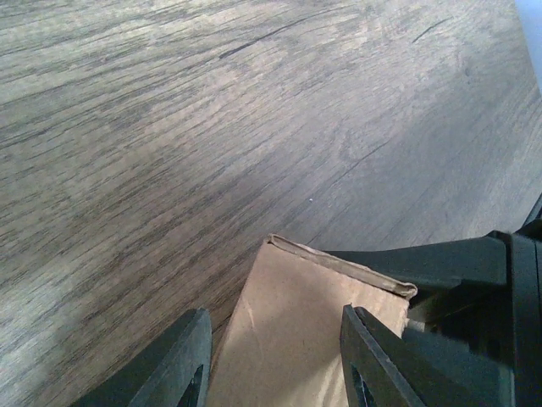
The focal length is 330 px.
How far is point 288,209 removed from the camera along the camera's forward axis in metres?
0.21

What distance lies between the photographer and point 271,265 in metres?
0.10

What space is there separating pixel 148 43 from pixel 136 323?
13.8 centimetres

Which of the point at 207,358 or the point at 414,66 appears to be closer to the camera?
the point at 207,358

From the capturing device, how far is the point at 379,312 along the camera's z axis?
0.334ft

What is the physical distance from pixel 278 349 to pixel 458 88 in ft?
1.09

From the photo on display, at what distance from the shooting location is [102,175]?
0.15 m

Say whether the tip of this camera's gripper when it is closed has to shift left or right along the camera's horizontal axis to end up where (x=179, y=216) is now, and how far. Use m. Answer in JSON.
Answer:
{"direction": "left", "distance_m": 0.049}

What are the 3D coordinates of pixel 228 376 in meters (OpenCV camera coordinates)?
(-0.014, 0.052, 0.101)

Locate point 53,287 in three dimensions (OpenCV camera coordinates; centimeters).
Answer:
(-9.4, 3.5, 14.0)

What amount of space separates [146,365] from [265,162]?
5.95 inches

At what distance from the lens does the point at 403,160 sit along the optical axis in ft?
0.90

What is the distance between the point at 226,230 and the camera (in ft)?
0.60

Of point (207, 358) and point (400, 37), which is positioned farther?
point (400, 37)

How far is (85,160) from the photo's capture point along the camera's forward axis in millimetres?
149

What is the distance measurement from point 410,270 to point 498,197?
31.2 cm

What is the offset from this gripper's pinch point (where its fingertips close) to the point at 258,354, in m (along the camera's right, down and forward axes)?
(-0.005, 0.009, 0.003)

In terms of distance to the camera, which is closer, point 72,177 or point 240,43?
point 72,177

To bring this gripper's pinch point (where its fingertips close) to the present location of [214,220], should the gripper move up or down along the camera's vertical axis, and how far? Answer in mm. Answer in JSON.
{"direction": "up", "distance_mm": 27}

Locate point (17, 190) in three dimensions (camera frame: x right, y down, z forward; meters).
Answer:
(-0.106, -0.007, 0.135)

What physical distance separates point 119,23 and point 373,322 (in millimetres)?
173

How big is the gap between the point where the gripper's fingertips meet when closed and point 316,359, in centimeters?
1.5

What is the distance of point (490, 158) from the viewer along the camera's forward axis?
14.00 inches

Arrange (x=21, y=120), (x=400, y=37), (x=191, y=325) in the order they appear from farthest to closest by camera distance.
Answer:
(x=400, y=37), (x=21, y=120), (x=191, y=325)

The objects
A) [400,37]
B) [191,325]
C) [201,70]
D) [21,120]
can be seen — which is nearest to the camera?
[191,325]

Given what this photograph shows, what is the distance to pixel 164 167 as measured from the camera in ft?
0.55

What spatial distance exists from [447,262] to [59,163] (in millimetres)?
165
